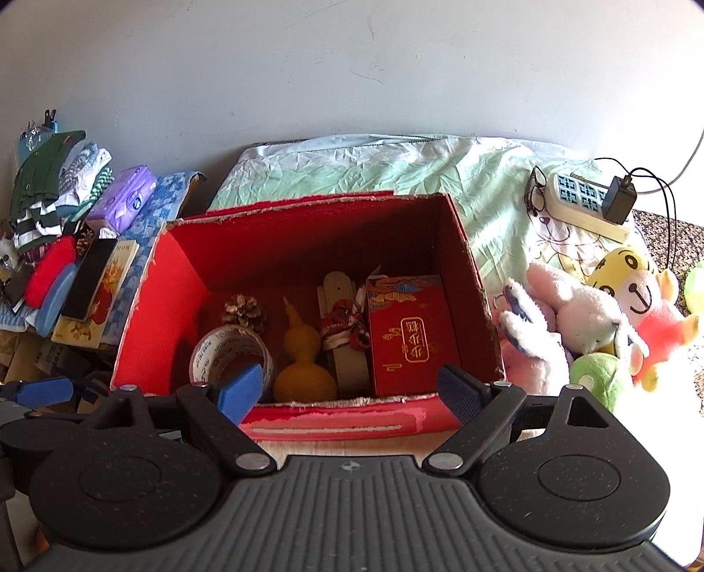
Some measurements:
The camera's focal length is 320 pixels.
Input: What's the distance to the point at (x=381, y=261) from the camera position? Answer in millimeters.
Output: Estimated at 373 mm.
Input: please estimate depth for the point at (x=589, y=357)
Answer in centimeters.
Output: Estimated at 22.8 cm.
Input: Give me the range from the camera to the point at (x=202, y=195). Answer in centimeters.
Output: The camera is 77.7 cm from the point at (x=202, y=195).
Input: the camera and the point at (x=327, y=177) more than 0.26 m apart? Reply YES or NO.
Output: YES
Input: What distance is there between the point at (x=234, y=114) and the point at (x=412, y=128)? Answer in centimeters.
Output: ~37.3 cm
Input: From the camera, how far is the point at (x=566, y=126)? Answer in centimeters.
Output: The camera is 52.5 cm from the point at (x=566, y=126).
